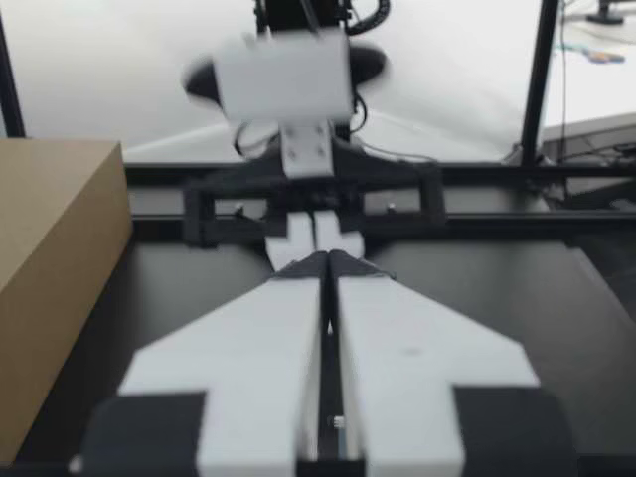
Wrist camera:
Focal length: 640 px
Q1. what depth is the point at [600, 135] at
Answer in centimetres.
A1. 113.1 cm.

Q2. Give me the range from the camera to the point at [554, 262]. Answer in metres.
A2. 0.713 m.

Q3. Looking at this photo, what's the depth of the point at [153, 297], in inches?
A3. 25.7 in.

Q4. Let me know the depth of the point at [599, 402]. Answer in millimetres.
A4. 523 mm.

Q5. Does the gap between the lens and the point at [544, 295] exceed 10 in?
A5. Yes.

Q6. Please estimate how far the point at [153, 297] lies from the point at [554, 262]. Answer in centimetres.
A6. 43.8 cm.

